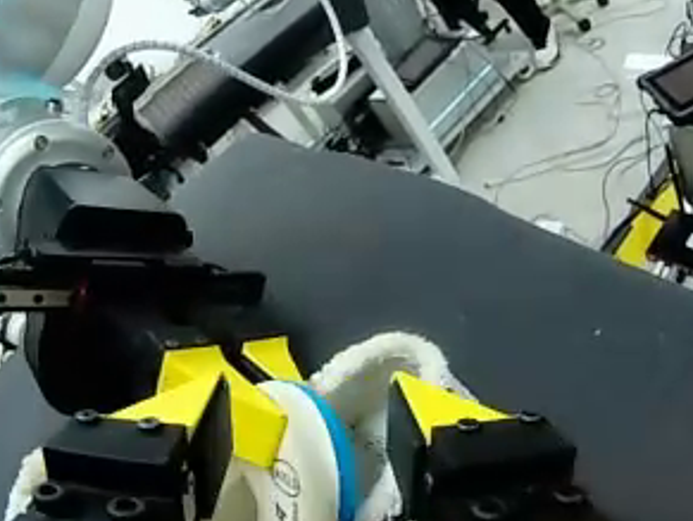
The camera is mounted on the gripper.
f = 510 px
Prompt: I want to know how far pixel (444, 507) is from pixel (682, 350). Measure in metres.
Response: 0.113

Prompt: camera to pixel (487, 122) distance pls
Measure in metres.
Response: 1.773

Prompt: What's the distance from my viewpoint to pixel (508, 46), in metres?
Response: 2.010

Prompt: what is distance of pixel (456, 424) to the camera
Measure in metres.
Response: 0.092

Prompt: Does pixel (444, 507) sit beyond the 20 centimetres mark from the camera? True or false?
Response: false

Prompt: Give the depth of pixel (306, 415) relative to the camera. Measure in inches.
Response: 5.2

